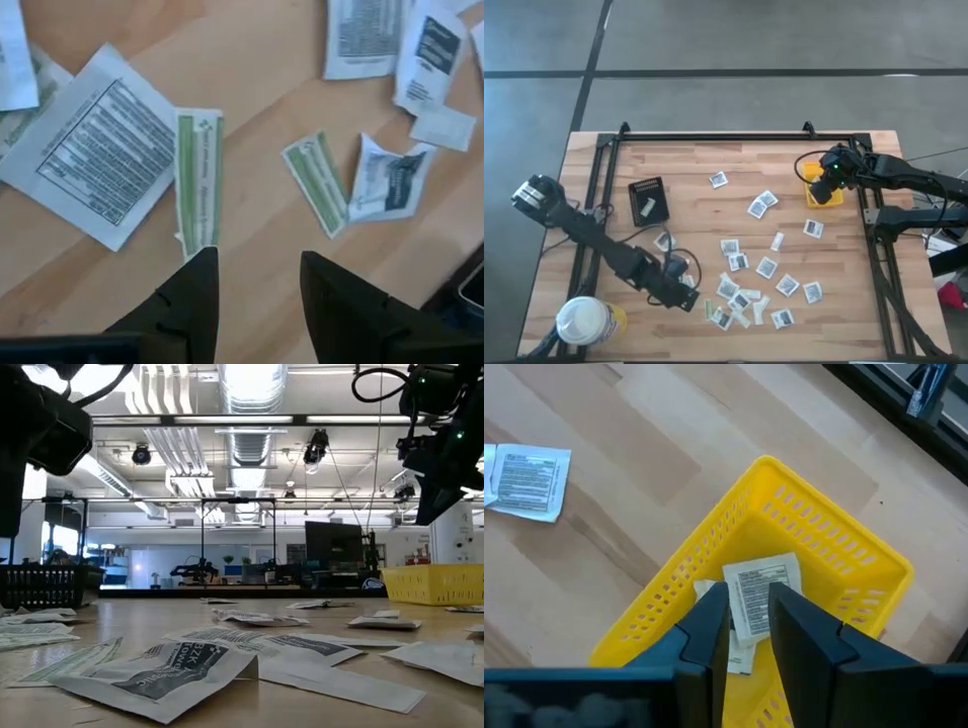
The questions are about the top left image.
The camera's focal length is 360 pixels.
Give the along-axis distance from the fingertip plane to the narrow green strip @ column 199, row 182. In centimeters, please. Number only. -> 4.5
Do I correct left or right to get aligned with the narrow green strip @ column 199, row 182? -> left
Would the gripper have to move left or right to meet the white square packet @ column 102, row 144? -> left
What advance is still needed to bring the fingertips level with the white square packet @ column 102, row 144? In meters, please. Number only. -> 0.028
